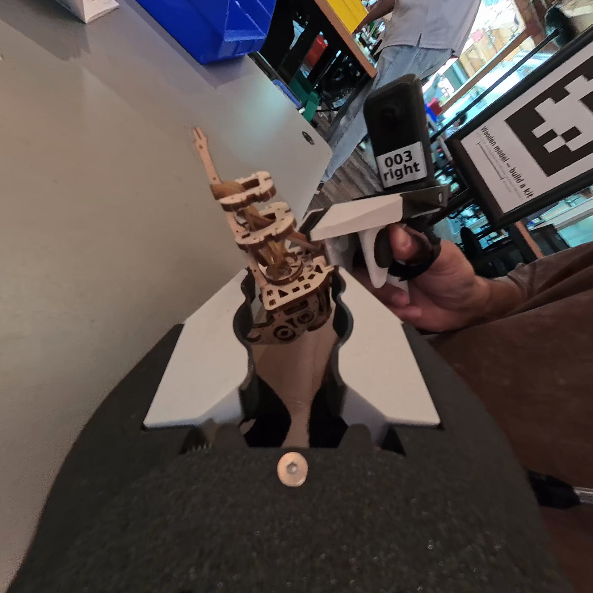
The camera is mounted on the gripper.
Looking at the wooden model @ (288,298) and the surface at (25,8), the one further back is the surface at (25,8).
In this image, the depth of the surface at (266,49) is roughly 1.588 metres.
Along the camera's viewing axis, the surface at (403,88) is 0.191 metres out.
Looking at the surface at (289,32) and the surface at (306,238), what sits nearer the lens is the surface at (306,238).
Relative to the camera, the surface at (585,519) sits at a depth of 0.140 metres.
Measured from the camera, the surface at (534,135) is 0.422 metres away.
